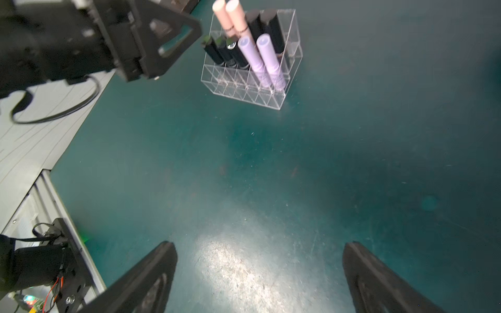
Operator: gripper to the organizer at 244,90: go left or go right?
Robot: Left
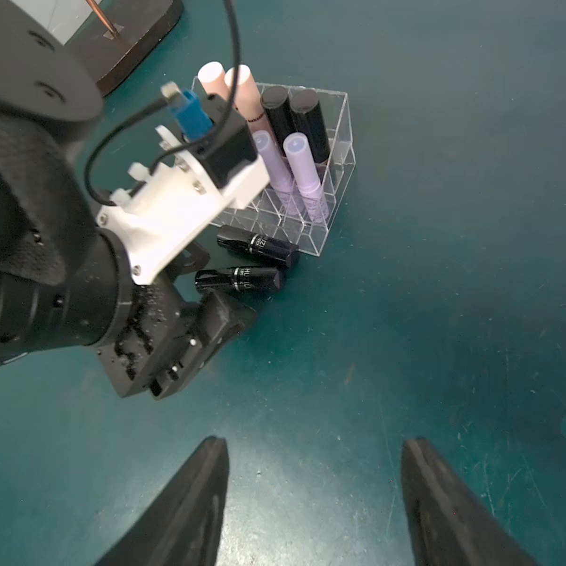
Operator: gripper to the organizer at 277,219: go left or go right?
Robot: Left
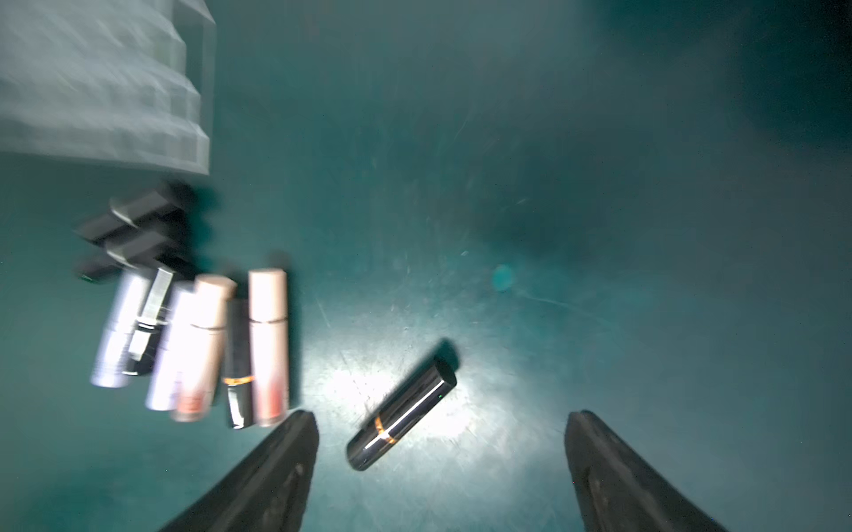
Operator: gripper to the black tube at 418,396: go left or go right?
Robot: Left
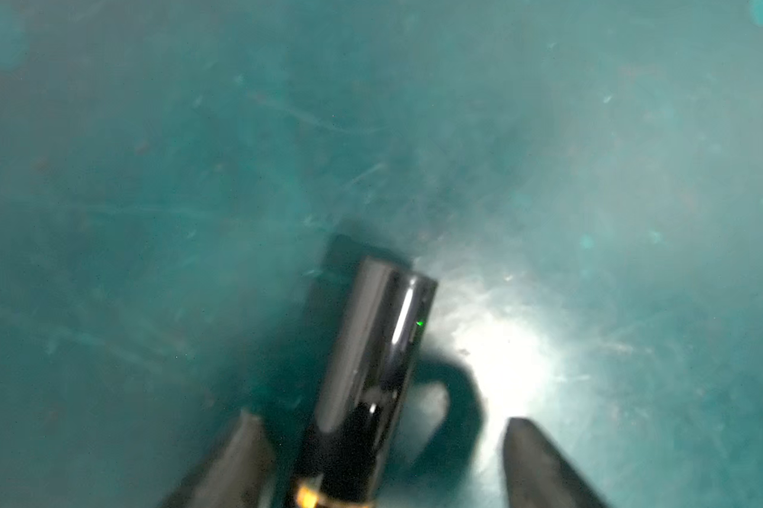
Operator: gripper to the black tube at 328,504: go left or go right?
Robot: Left
